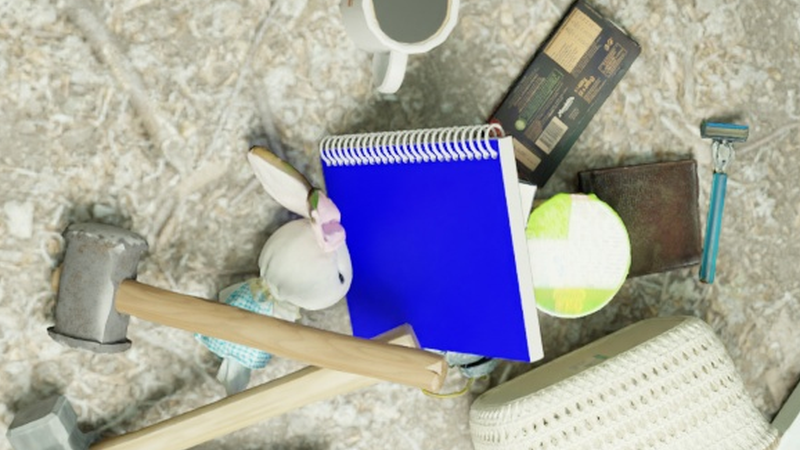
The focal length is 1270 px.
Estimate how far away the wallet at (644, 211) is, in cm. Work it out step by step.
Opposite edges: (576, 188), (699, 188)
True size ≈ 10.7 cm
Size in the image = 699 - 576 = 123 px
Depth = focal length · true size / size in the image = 1270 · 10.7 / 123 = 110.5 cm
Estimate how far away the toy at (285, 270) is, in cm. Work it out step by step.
Opposite edges: (290, 165), (228, 394)
True size ≈ 18.8 cm
Size in the image = √((290 - 228)² + (394 - 165)²) = 237 px
Depth = focal length · true size / size in the image = 1270 · 18.8 / 237 = 100.7 cm
